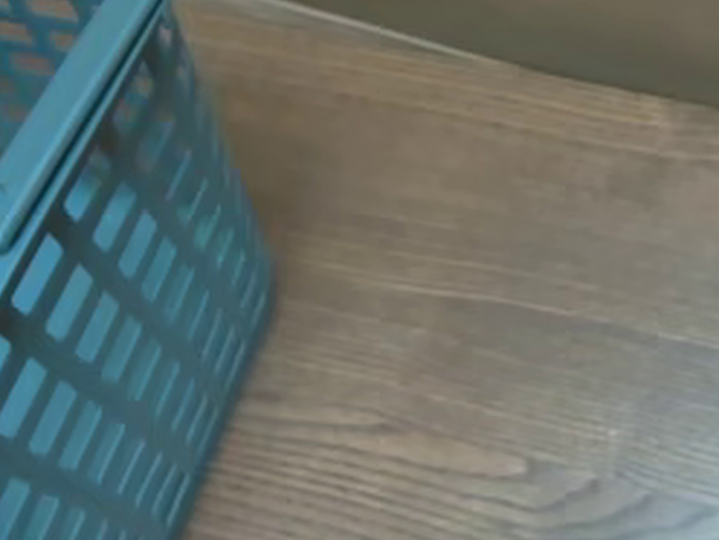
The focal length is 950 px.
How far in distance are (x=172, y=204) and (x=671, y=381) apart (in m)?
0.28

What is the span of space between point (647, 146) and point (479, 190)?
11.2 cm

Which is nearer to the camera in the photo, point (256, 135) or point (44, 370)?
point (44, 370)

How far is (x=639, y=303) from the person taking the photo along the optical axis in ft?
1.75

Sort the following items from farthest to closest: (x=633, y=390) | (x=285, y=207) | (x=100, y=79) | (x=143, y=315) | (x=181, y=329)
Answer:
(x=285, y=207) > (x=633, y=390) > (x=181, y=329) > (x=143, y=315) > (x=100, y=79)

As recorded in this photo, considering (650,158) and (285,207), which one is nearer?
(650,158)

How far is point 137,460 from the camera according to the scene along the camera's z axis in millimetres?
452

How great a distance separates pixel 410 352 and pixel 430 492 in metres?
0.08

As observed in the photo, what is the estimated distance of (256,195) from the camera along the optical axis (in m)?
0.63

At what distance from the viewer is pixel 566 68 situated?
63.4cm

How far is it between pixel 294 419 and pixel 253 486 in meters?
0.04

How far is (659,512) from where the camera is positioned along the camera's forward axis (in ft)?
1.57

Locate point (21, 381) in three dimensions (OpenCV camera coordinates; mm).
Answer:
(-111, 38, 351)

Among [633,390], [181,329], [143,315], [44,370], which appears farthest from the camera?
[633,390]

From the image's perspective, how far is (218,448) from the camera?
55.6 centimetres

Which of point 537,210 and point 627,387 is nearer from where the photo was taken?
point 627,387

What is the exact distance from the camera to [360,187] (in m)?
0.61

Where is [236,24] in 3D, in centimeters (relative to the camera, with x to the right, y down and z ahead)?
(-8.2, -17.2, 69.8)

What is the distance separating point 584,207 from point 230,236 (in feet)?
0.72

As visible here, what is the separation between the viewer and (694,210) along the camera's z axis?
55.4cm

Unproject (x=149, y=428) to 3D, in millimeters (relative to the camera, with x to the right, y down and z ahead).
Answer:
(-92, 72, 456)

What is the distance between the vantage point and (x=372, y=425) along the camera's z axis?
54.0cm

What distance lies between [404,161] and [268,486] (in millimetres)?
218
